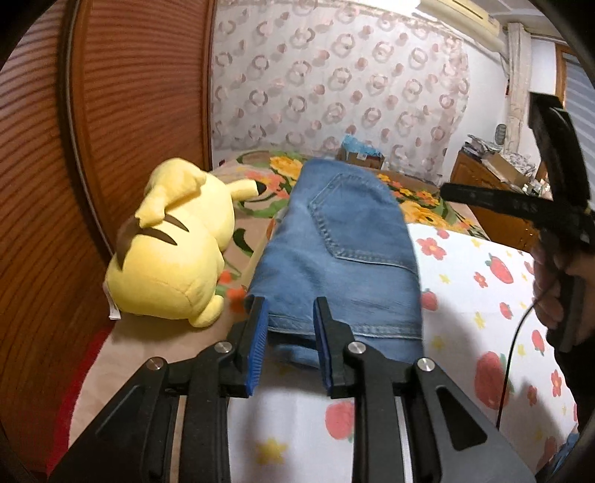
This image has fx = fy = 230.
Camera-to-point column 167, row 220 range in inches? Return JSON. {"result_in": 15.2}
Camera-wise, the yellow plush toy at column 175, row 245 or the blue jeans at column 342, row 242, which is closer? Return JSON. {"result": "blue jeans"}
how far away is the white strawberry sheet at column 483, row 297 from the camera in this shot
In inches, please. Return JSON. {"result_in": 9.6}
From this vantage point, how far off is point column 407, row 94 in inches? Return JSON. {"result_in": 54.3}
